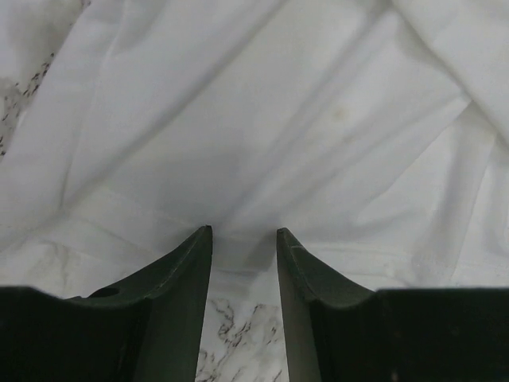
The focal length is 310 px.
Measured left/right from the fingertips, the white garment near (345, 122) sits 0.05 metres to the right.
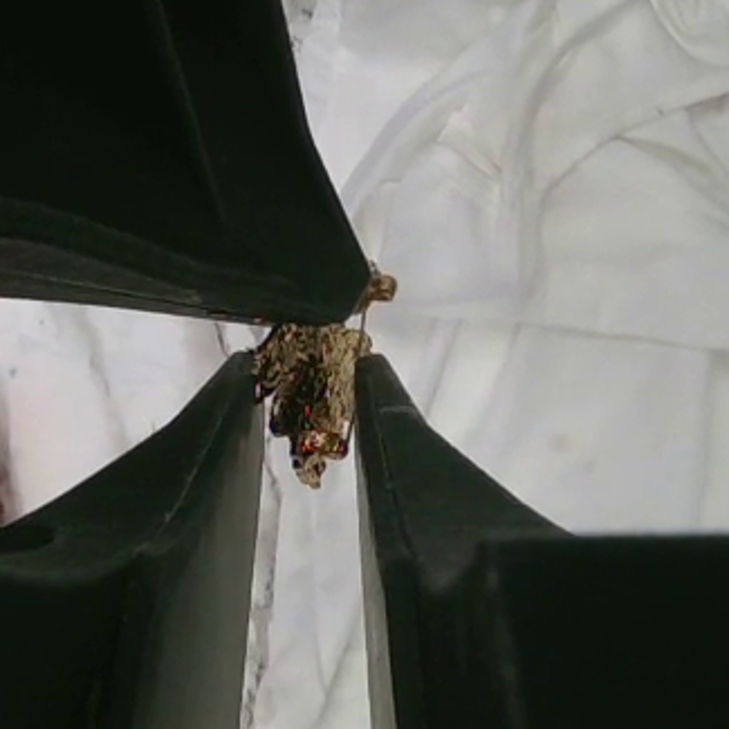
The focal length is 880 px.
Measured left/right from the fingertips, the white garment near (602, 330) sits 0.10 metres to the right.
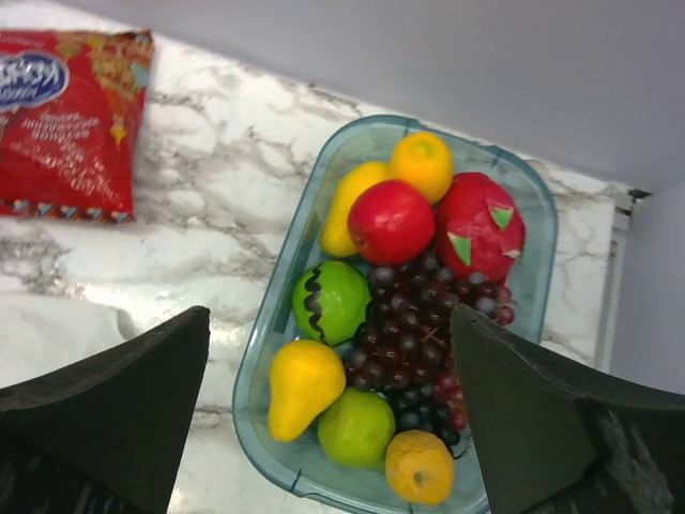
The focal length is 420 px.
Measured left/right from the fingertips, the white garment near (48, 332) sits 0.30 metres to the left.
